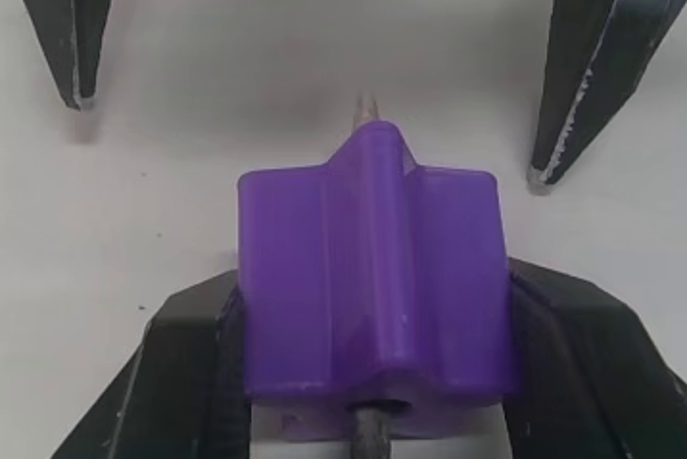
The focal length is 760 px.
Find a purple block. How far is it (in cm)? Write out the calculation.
Pixel: (375, 269)
Edge pixels: (366, 124), (382, 402)
Size in pixels = √((382 - 366)² + (402 - 124)²) = 278 px
True size ≈ 3.1 cm
Depth = focal length · true size / size in pixels = 760 · 3.1 / 278 = 8.5 cm
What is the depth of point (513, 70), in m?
0.132
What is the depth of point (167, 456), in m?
0.063
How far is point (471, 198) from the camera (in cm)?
9.1
